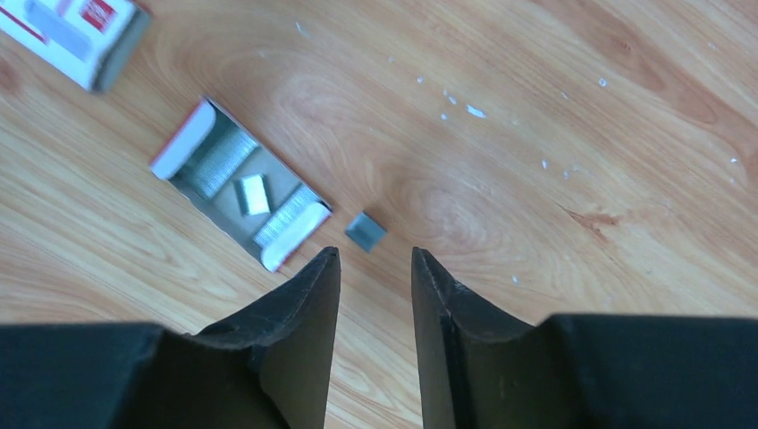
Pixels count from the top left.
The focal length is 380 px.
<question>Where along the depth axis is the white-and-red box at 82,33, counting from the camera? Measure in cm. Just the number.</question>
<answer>14.4</answer>
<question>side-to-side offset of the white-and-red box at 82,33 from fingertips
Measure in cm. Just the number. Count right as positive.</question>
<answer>-10.5</answer>
